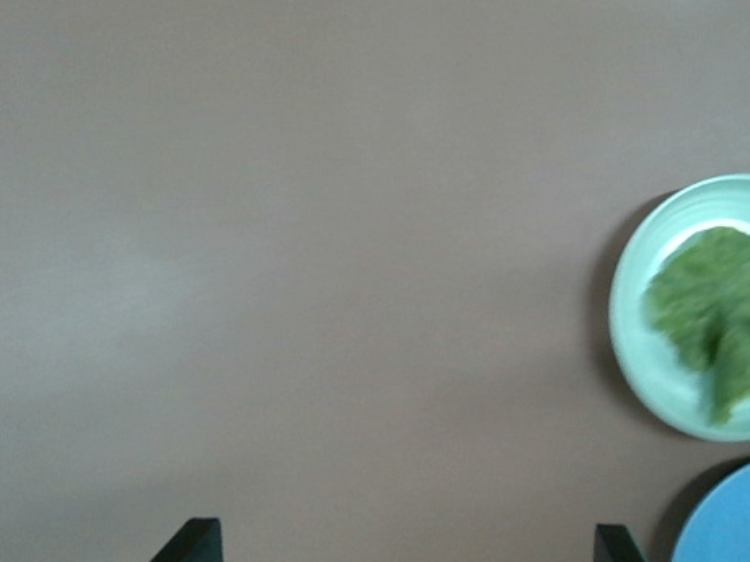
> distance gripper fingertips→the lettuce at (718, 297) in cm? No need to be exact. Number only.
40
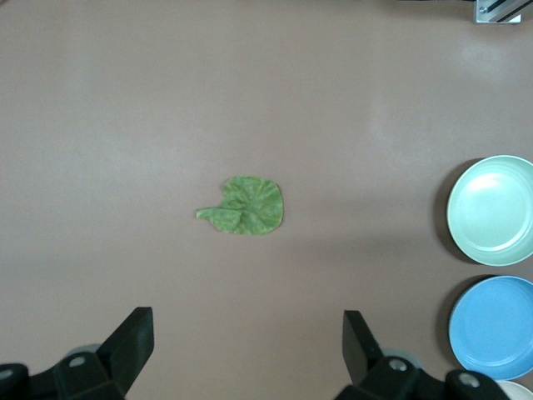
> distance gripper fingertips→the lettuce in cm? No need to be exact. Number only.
40
